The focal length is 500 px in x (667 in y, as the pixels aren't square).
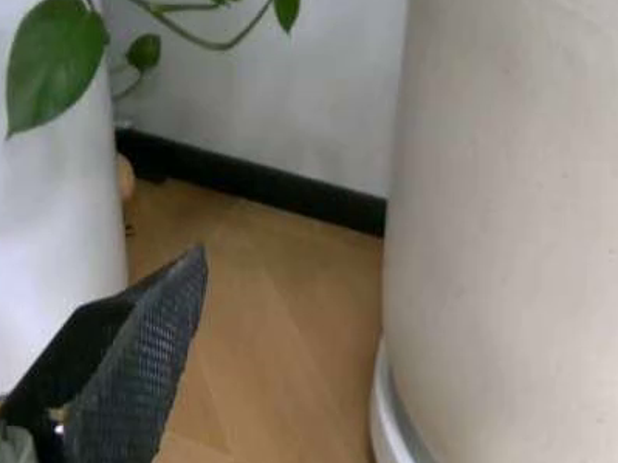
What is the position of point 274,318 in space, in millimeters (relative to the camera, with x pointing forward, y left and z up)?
(799, 51, -102)

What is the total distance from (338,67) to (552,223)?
64.0 centimetres

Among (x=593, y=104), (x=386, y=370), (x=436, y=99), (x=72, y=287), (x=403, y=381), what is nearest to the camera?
(x=593, y=104)

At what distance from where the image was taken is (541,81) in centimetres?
27.9

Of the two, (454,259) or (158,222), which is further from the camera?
(158,222)

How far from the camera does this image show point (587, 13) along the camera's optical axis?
0.828 ft

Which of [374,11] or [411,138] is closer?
[411,138]

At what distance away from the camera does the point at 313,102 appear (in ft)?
3.06

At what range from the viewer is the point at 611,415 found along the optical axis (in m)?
0.31

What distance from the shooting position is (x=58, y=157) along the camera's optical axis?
64.2 centimetres

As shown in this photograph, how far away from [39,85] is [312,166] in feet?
1.93

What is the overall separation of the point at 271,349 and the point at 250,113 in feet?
1.26

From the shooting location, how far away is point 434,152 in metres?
0.37

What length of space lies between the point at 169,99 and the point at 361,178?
402 millimetres

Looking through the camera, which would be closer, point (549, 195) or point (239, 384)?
point (549, 195)

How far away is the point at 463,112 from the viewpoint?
13.07 inches

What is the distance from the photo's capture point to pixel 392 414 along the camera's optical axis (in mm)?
537

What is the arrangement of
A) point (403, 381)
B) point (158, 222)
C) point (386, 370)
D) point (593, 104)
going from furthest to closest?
point (158, 222) > point (386, 370) > point (403, 381) > point (593, 104)

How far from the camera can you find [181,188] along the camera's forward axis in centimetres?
105.5

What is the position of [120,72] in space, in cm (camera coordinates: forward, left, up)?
(105.1, 36.8, 23.5)

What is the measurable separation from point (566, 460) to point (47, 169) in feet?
1.97

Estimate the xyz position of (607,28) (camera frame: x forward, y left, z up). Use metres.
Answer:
(0.247, -0.155, 0.079)

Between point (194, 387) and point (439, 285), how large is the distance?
42.2 centimetres
